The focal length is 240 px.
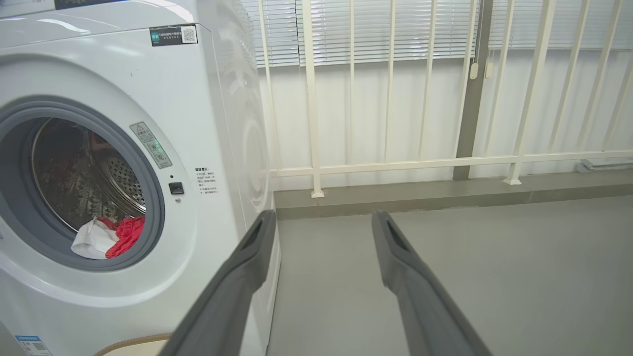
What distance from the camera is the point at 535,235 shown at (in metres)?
0.929

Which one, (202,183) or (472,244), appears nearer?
(202,183)

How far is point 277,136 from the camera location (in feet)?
4.046

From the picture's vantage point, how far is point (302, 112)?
1198 mm

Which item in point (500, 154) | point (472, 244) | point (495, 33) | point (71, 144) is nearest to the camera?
point (71, 144)

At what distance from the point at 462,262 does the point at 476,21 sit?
107.1 centimetres

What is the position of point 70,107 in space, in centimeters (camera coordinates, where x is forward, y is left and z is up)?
(36.5, 38.7, 11.1)

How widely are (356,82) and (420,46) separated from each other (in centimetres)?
33.5

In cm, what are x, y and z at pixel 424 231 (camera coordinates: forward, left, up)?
(104.1, -46.5, -23.5)

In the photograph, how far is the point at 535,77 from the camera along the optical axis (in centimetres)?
112.5

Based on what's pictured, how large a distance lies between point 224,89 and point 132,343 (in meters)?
0.543

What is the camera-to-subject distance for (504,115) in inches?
48.17

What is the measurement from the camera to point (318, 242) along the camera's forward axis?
3.308ft

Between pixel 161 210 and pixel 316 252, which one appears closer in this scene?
pixel 161 210

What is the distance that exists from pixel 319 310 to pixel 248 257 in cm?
71.3

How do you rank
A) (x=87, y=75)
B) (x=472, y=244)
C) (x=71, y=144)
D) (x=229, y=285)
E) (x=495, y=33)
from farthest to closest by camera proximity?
(x=495, y=33) > (x=472, y=244) > (x=71, y=144) > (x=87, y=75) > (x=229, y=285)

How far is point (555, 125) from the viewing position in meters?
1.200

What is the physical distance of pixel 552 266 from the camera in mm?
770

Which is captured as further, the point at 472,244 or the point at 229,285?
the point at 472,244

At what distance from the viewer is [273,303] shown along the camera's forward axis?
0.690 metres

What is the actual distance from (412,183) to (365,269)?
72.4 centimetres

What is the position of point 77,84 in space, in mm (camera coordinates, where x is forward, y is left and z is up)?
(354, 365, 142)

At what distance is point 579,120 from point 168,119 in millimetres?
1836
